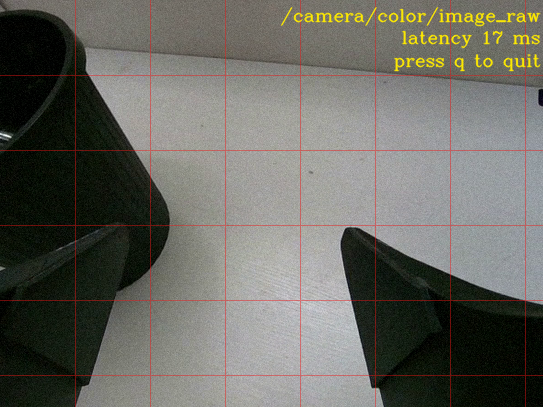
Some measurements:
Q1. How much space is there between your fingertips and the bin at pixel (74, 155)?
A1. 21 cm

